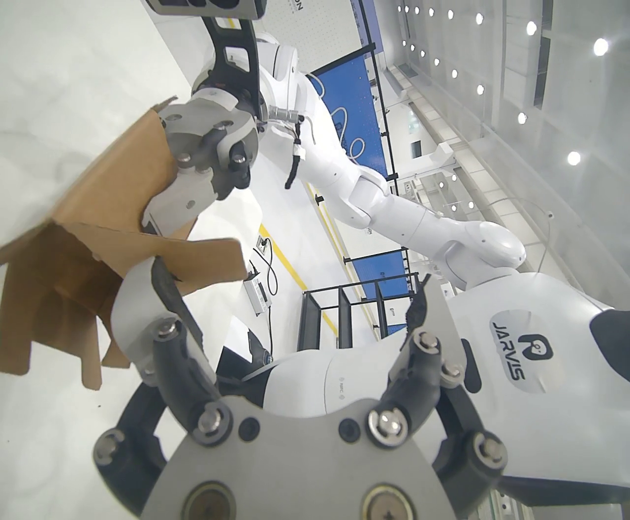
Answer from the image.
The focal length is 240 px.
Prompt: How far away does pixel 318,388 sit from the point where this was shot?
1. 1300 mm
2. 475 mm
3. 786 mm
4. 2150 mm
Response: 2

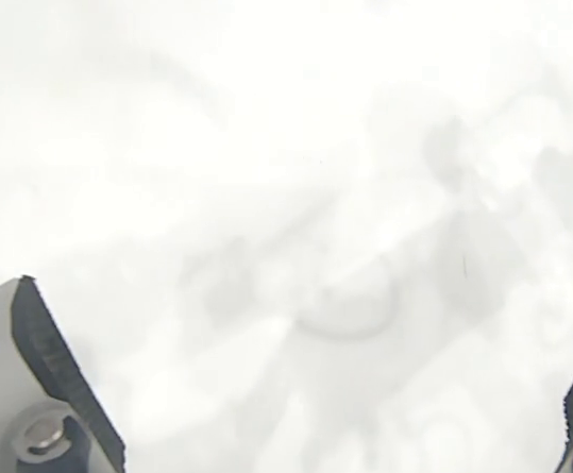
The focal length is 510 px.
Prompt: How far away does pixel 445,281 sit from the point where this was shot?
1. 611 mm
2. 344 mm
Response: 2

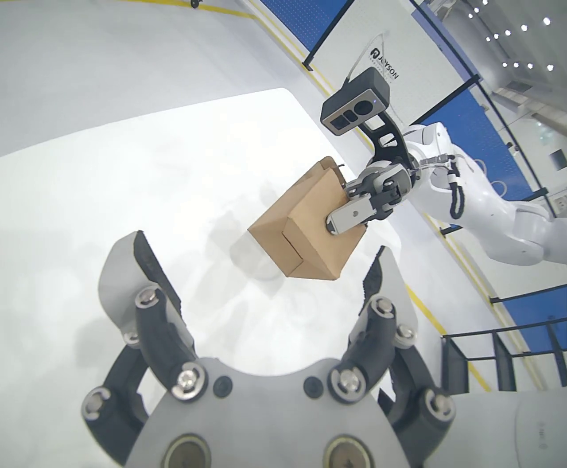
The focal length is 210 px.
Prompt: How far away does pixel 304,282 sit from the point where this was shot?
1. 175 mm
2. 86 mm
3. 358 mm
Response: 3

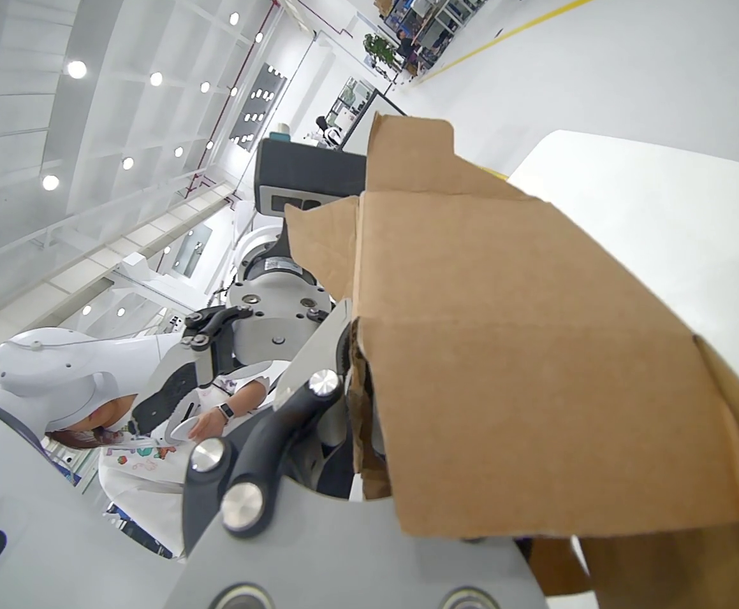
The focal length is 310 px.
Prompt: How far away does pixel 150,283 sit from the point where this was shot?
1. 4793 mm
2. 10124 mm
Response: 1

